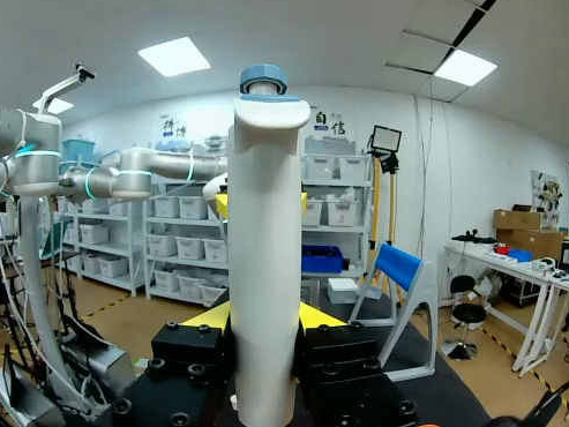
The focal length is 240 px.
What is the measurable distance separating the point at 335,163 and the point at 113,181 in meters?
1.968

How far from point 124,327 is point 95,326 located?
29.7cm

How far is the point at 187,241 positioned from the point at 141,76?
2070mm

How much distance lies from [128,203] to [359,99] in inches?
117.71

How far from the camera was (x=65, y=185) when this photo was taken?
0.665 m

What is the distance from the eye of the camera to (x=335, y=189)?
2500mm

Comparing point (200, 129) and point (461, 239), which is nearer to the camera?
point (461, 239)

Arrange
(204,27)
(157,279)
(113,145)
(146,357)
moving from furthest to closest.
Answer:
(113,145), (157,279), (204,27), (146,357)

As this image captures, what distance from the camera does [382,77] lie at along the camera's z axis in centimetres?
233.9

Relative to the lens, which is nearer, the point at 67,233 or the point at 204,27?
the point at 204,27

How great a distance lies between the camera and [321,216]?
2.243 m

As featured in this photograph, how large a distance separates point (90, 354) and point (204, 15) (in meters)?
2.446

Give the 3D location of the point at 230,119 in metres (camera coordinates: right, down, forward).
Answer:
(-0.657, -1.169, 2.810)

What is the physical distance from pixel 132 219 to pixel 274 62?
2.450m

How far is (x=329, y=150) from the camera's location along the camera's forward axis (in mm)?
2702

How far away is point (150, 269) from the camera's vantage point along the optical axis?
2.555 m

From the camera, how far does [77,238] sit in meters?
2.492

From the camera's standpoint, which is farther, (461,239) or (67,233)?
(67,233)

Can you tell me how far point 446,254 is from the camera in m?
2.550

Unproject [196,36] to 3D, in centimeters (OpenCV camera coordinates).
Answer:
(-75.6, -161.4, 167.1)

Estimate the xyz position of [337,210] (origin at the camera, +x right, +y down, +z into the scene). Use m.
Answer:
(0.472, -0.026, 2.131)

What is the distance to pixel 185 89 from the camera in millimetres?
2729

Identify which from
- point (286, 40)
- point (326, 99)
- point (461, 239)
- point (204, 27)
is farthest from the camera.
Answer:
point (326, 99)
